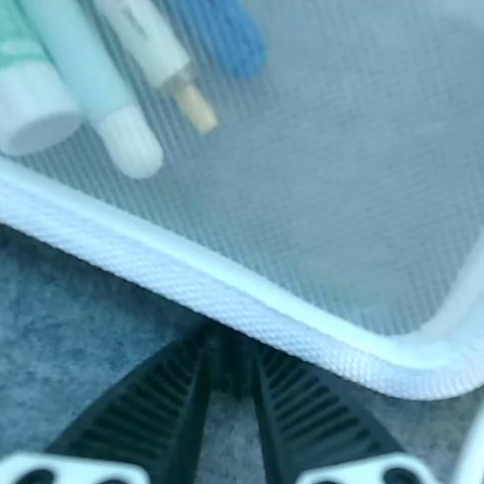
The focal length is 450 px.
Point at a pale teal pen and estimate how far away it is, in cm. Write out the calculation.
Location: (73, 42)
Opposite edges: (75, 94), (116, 69)
Size in the image = √((116 - 75)² + (94 - 69)²) = 48 px
Actual size ≈ 1.1 cm
Distance from the camera = focal length · actual size / size in the image = 450 · 1.1 / 48 = 10.3 cm
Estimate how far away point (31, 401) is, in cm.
12.3
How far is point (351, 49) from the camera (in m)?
0.106
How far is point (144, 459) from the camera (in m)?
0.078
